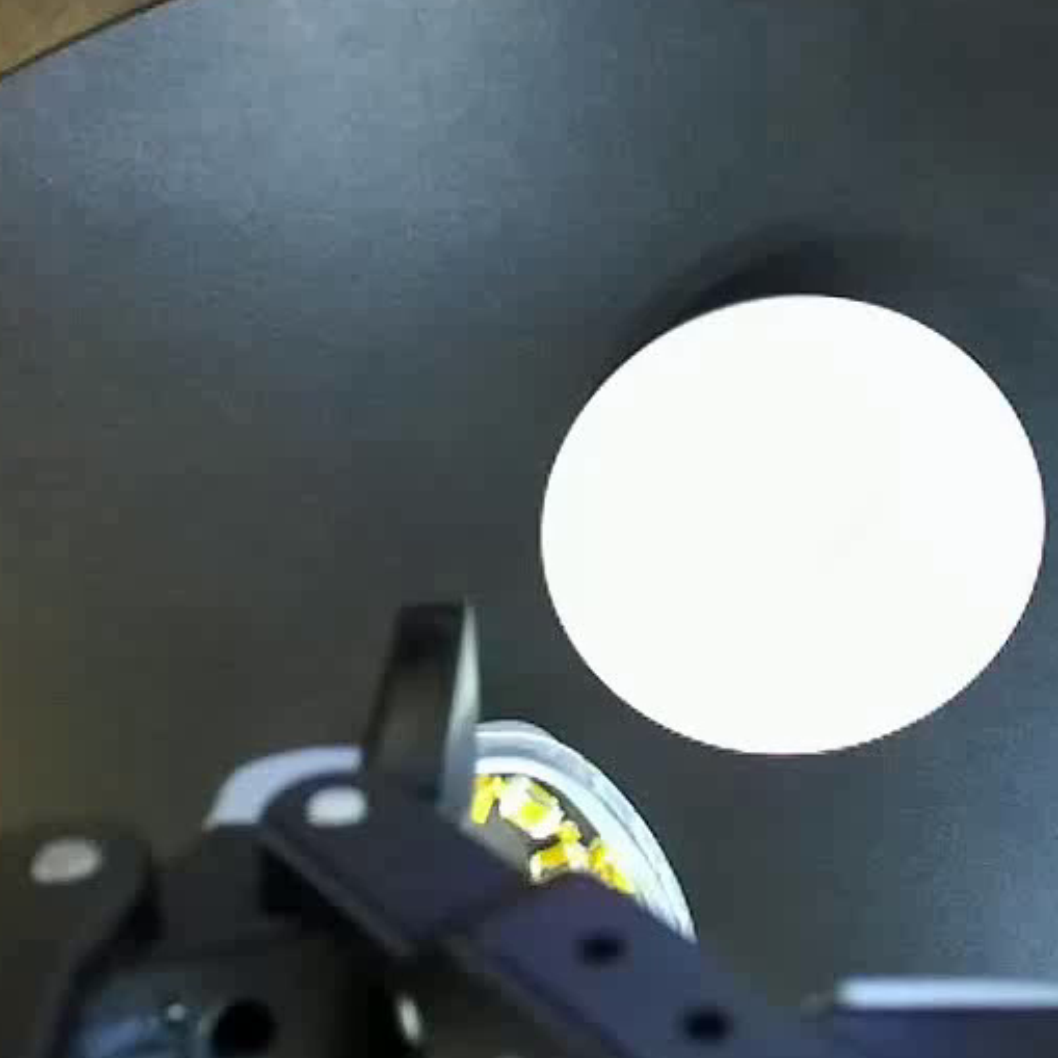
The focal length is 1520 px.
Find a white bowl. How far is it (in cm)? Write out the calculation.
Position in the image: (795, 524)
Opposite edges: (541, 524), (1044, 524)
Size in the image = 1044 - 541 = 503 px
True size: about 17.7 cm
Distance from the camera = focal length * true size / size in the image = 1520 * 17.7 / 503 = 53.5 cm
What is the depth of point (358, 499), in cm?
56.5
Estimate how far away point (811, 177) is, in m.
0.525
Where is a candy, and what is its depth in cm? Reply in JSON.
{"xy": [533, 807], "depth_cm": 61.5}
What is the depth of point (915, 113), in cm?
51.9
